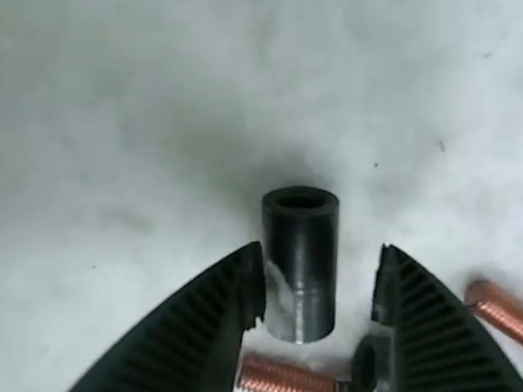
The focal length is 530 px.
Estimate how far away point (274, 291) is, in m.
0.133
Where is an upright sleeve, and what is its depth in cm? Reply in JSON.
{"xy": [301, 248], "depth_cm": 12.7}
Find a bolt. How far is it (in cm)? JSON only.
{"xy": [287, 382], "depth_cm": 15.6}
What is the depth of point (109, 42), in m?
0.129
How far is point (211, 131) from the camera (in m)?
0.137
